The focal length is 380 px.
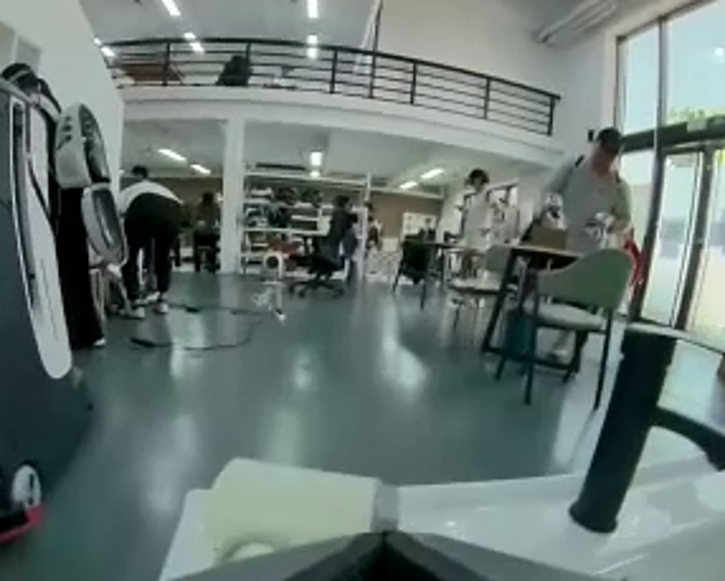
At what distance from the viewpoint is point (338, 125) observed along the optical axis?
5620mm

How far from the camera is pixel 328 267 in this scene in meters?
4.401

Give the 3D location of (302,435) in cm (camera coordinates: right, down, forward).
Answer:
(-21.6, 50.9, 127.9)

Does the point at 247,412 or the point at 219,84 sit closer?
the point at 247,412

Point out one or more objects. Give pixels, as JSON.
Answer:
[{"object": "pale block", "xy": [290, 511]}]

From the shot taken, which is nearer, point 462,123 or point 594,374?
point 594,374

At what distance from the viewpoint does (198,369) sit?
178.5 centimetres

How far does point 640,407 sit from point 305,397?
4.851 ft

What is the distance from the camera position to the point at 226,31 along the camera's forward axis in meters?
7.301

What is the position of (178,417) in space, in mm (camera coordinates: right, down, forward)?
(-689, 456, 1293)

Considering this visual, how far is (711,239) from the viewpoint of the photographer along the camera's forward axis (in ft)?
11.358

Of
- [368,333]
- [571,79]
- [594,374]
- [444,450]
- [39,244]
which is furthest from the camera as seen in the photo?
[571,79]

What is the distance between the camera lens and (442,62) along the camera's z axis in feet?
19.544

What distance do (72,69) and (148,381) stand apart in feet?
8.901

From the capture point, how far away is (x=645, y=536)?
240 millimetres

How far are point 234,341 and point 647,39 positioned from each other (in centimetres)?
665.3

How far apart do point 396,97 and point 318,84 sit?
4.252 feet

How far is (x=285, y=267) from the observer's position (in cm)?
532.2
